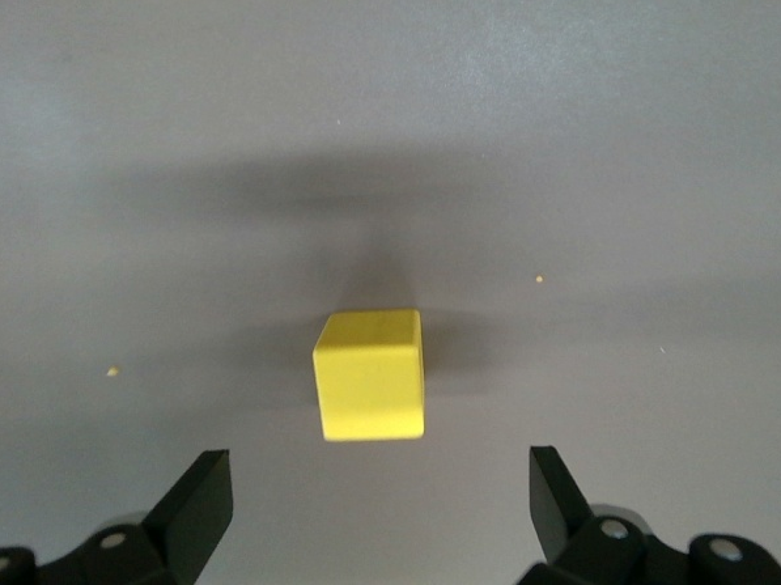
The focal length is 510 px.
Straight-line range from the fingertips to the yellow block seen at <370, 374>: 3 inches.
